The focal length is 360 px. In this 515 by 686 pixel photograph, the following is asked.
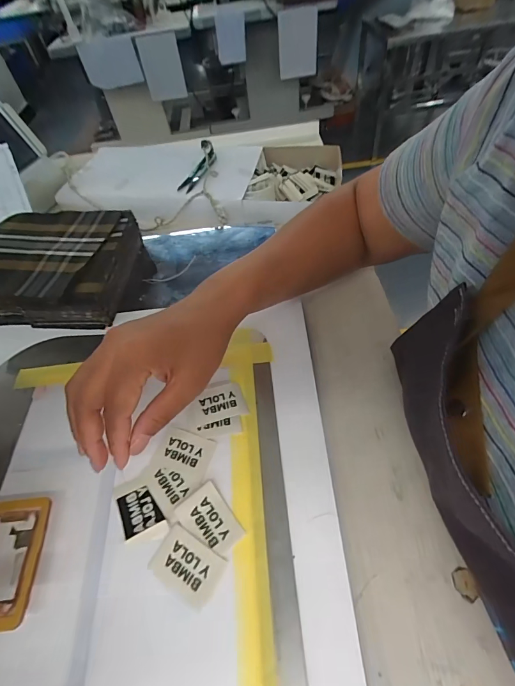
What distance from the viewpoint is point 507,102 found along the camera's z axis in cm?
20.7

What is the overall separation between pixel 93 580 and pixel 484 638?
26.8 cm

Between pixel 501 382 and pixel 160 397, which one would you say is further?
pixel 160 397

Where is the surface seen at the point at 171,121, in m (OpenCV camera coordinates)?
(-0.588, -1.520, 2.441)

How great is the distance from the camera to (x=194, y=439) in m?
0.310

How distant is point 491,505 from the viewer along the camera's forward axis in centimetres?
19.5

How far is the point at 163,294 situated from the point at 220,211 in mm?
157

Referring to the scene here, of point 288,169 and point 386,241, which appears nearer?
point 386,241

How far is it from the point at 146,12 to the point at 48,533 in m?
2.301

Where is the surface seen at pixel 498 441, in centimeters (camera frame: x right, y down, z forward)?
(13.5, 5.5, 19.9)

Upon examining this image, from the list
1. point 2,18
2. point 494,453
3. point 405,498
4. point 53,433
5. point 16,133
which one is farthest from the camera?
point 2,18

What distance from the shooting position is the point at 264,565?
251 millimetres

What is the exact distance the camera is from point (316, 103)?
96.49 inches

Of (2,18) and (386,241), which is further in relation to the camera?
(2,18)

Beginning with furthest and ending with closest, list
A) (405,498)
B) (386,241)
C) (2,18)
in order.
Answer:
(2,18) > (386,241) > (405,498)

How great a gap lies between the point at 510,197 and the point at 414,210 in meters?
0.097

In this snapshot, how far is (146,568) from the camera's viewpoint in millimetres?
256

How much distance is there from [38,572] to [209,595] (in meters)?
0.131

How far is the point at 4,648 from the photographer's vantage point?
238mm

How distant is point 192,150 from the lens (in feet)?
1.892

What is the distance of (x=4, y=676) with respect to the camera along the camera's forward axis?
0.229 metres

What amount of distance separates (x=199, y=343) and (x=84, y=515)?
0.169m

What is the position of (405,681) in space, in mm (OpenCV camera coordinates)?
(94, 215, 226)
